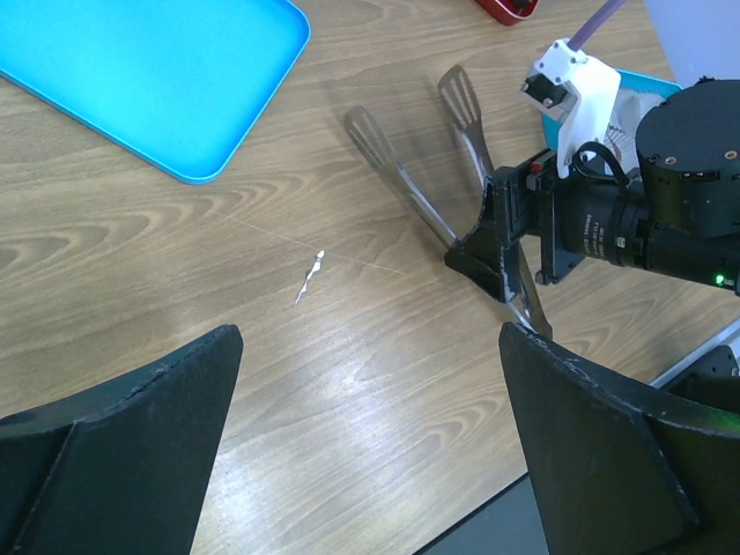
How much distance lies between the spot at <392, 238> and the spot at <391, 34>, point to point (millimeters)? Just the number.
209
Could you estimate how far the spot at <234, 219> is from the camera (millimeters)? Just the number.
338
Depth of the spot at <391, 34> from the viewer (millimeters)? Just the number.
438
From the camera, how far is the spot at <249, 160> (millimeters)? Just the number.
352
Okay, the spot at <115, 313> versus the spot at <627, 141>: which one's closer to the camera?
spot at <115, 313>
